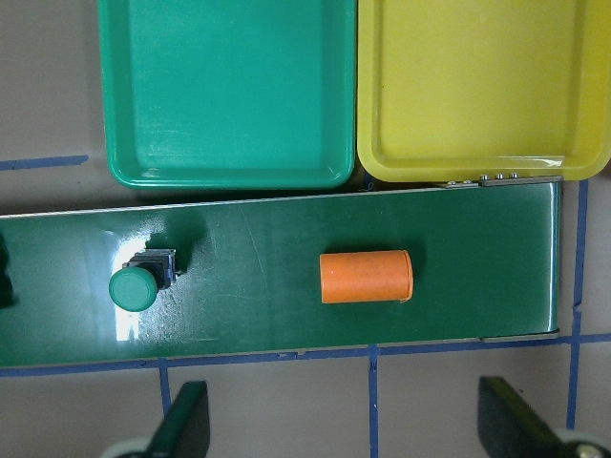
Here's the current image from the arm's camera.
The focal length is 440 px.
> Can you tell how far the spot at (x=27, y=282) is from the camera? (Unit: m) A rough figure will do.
0.43 m
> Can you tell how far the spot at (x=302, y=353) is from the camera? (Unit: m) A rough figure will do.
0.51 m
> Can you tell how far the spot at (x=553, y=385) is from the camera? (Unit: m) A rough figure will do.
0.52 m
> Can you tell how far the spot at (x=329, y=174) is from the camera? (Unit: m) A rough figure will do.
0.46 m
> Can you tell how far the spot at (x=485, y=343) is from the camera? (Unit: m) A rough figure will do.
0.51 m
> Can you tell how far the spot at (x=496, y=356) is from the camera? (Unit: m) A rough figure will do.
0.51 m
